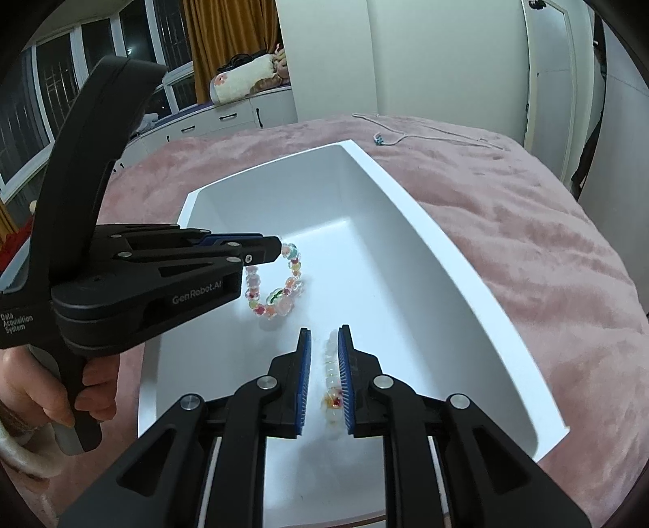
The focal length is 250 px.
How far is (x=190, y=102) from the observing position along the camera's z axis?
5.645 ft

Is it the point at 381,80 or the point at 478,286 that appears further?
the point at 381,80

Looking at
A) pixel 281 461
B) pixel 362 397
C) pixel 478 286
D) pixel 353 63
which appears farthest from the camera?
pixel 353 63

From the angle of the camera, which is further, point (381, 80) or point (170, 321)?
point (381, 80)

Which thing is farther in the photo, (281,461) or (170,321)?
(281,461)

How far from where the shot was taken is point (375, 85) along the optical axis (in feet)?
2.86

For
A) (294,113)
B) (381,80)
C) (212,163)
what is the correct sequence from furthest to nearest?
(294,113), (381,80), (212,163)

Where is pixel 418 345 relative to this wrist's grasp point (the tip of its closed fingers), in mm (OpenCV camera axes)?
(71, 21, 45)

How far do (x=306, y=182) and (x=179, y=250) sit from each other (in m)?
0.19

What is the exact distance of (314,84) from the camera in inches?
35.11

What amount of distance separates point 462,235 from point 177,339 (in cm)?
27.9

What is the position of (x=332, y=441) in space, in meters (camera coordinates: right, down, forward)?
(0.006, 0.124, 0.150)

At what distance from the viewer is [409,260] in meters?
0.15

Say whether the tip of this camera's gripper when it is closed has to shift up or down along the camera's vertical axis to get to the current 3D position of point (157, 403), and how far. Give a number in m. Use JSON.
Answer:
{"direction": "down", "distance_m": 0.030}

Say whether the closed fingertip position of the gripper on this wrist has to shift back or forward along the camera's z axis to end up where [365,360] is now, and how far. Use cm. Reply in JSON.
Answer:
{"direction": "back", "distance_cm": 3.8}

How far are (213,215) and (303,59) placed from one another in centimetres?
102.2

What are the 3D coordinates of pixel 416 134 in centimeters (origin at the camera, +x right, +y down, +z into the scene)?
(19.7, -28.8, 44.7)

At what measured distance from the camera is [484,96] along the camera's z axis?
0.80m

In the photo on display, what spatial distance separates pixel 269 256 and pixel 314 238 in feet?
0.41

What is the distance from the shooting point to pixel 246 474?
3.9 cm

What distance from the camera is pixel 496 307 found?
3.60 inches

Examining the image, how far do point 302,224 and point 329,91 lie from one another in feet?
3.19

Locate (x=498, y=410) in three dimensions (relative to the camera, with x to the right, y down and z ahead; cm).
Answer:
(7.9, 6.4, 7.9)

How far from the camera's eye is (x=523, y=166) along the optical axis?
0.33 meters

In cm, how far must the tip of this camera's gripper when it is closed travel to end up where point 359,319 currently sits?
9.0

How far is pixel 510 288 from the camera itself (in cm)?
18.5

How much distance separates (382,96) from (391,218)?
1102 millimetres
